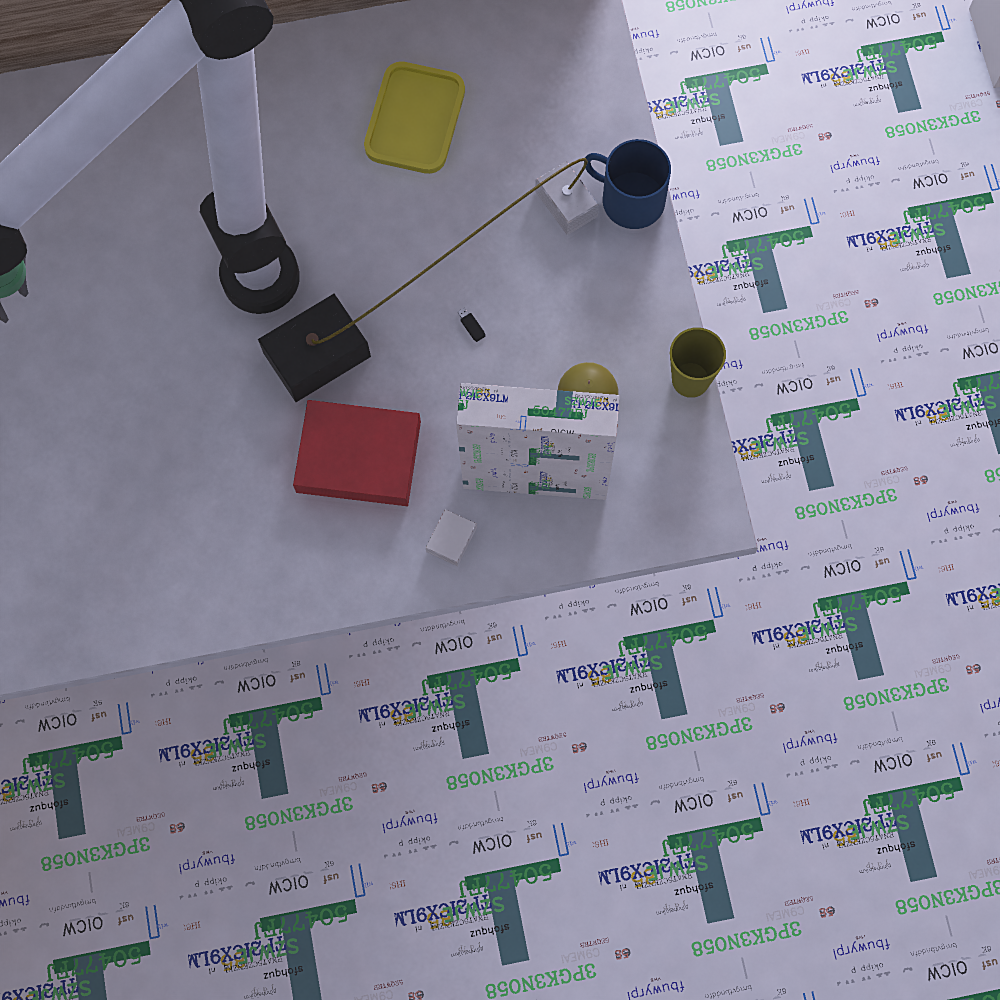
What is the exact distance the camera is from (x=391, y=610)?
233.8cm

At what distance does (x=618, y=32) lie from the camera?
2.58m

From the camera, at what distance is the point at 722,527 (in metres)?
2.37

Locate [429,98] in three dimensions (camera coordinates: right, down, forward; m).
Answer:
(-0.104, -0.593, 2.552)

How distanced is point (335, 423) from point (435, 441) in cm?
14.2

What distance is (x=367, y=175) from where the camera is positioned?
99.25 inches

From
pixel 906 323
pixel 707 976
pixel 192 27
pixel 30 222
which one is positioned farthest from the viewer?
pixel 906 323

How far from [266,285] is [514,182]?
0.39m

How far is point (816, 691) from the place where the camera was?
125.78 inches

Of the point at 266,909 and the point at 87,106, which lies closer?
the point at 87,106

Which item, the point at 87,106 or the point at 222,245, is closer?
the point at 87,106

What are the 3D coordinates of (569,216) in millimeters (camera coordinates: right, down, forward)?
(99, -403, 2452)

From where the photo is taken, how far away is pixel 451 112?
2545 mm

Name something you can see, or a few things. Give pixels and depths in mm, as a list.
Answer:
- cup [695,360]: 2420 mm
- box [451,537]: 2341 mm

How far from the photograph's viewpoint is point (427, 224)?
249.8 centimetres

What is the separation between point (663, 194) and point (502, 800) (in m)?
1.23

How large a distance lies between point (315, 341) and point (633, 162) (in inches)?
21.07

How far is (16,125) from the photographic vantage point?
2550 mm
